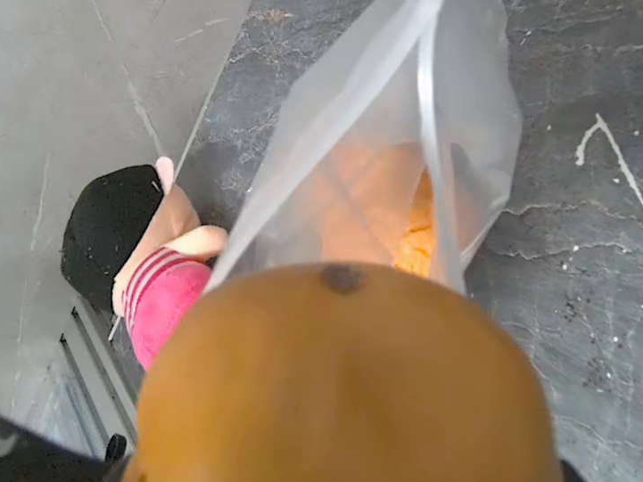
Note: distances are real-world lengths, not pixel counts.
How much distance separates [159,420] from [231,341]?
1.2 centimetres

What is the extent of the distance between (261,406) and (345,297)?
0.056ft

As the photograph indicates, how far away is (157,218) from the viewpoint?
0.460 meters

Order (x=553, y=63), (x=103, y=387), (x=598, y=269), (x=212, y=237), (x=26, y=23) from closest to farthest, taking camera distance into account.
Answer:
(x=598, y=269)
(x=553, y=63)
(x=212, y=237)
(x=26, y=23)
(x=103, y=387)

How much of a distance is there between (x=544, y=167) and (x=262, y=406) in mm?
258

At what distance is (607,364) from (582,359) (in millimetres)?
11

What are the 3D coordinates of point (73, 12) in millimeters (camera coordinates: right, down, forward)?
(-218, -191, 521)

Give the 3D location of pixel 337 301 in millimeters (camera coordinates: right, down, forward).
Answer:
(2, 7, 80)

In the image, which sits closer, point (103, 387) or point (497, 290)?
point (497, 290)

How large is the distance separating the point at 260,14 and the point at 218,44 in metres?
0.116

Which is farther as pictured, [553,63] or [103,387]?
[103,387]

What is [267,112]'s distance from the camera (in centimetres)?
47.4

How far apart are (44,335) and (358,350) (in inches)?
25.48

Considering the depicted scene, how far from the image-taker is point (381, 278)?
85mm

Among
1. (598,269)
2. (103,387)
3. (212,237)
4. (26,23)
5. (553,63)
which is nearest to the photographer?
(598,269)

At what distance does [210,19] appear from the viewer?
58.9 centimetres

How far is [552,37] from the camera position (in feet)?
0.981

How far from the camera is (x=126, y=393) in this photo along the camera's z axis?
21.58 inches

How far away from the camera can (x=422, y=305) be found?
0.081 meters

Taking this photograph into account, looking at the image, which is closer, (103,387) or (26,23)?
(26,23)

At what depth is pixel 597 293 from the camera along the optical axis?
269 millimetres

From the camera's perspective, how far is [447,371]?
0.076 m

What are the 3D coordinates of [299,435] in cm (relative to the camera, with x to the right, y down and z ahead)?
(-0.2, 1.9, 6.9)
